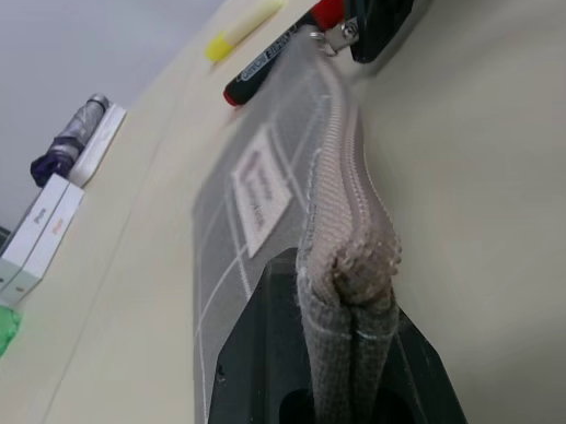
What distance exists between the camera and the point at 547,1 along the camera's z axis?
0.149 m

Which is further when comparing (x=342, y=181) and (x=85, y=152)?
(x=85, y=152)

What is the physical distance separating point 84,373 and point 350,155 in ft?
0.862

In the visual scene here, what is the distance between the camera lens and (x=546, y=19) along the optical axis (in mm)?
145

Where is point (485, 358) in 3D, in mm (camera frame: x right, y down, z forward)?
(46, 33, 97)

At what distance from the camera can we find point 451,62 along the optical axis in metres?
0.169

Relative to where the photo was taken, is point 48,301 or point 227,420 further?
point 48,301

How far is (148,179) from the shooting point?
41.6 cm

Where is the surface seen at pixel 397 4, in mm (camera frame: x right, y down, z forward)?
(53, -96, 203)

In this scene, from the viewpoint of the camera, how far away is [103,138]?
71.4cm

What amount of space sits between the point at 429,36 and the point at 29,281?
0.524m

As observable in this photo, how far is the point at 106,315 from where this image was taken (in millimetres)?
298

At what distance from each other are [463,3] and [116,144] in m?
0.592

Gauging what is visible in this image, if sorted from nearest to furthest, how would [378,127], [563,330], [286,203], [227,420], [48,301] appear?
[227,420]
[563,330]
[286,203]
[378,127]
[48,301]

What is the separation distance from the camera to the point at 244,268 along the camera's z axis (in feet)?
0.475

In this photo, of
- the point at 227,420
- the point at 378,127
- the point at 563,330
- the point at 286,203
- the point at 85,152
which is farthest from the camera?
the point at 85,152

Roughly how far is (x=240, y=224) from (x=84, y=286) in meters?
0.267

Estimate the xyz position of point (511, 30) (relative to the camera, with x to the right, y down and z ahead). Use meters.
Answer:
(0.080, -0.064, 0.154)

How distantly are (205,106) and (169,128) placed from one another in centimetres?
7.4

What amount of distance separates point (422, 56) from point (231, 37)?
0.318 metres

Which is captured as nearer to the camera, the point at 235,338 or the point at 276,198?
the point at 235,338

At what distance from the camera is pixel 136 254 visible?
0.322 m

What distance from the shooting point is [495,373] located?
93 millimetres
